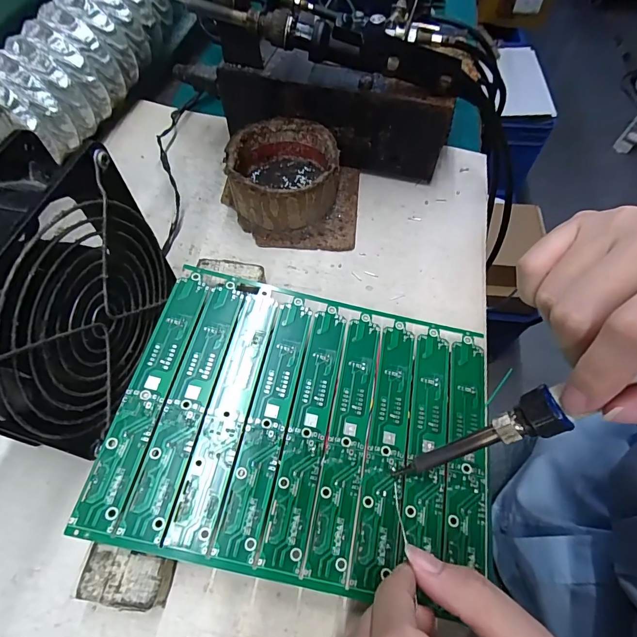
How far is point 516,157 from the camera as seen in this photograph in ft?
3.393

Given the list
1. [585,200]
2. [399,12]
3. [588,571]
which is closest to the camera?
[588,571]

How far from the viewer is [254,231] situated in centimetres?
29.8

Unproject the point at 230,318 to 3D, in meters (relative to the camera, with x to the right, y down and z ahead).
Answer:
(-0.052, 0.000, 0.230)

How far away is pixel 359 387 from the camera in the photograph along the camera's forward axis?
0.221m

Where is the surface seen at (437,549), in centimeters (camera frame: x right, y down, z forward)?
(5.7, 11.2, 18.7)

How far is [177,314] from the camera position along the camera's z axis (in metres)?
0.225

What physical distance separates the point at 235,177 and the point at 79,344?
6.06 inches

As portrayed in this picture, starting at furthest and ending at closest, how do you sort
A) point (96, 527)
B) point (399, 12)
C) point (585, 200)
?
point (585, 200)
point (399, 12)
point (96, 527)

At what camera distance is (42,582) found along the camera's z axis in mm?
188

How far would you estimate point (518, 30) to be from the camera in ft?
3.893

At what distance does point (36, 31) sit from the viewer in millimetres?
295

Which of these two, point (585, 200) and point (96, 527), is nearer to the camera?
point (96, 527)

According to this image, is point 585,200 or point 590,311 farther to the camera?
point 585,200

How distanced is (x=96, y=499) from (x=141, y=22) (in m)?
0.380

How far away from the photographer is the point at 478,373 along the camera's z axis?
0.231 metres

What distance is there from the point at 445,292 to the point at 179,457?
0.198m

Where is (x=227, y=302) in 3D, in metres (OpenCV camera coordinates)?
(-0.055, -0.010, 0.234)

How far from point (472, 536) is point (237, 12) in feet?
1.110

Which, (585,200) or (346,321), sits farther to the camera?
(585,200)

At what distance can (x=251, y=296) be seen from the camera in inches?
9.34

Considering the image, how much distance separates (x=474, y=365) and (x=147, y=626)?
0.703 feet

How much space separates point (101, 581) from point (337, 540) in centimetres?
10.7
